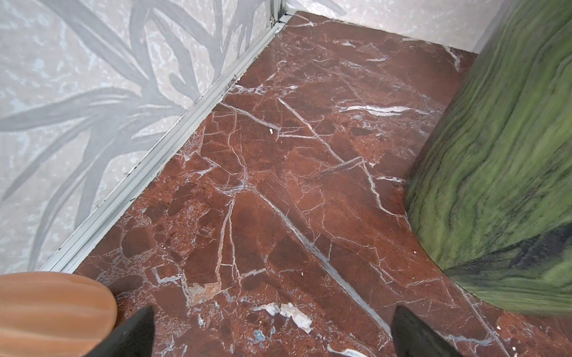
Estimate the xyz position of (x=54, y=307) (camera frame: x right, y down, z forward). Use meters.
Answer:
(-0.159, 0.083, 0.152)

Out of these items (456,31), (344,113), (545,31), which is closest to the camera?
(545,31)

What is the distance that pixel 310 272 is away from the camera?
24.0 centimetres

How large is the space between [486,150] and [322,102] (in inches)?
9.07

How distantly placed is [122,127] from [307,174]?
0.857 ft

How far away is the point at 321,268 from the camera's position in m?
0.242

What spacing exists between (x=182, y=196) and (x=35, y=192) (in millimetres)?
163

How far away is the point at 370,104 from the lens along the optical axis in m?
0.359

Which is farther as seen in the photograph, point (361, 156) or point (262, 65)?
point (262, 65)

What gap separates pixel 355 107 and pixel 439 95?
12.6 cm

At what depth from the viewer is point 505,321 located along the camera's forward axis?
221mm

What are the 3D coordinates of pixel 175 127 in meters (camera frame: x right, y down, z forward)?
(-0.188, -0.080, 0.395)

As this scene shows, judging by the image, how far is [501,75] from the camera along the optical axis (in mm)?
152

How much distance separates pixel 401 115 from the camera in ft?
1.143

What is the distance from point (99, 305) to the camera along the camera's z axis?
189 mm

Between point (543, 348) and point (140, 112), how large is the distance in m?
0.500

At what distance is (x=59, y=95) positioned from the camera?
0.803ft

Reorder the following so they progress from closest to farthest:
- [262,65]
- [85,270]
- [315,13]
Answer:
[85,270] → [262,65] → [315,13]

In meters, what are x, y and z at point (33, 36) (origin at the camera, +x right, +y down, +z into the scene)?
(-0.236, -0.124, 0.212)

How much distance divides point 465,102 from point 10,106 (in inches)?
15.55

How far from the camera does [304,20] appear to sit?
0.472 metres

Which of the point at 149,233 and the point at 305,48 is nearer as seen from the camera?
the point at 149,233

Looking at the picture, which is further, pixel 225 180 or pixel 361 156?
pixel 361 156
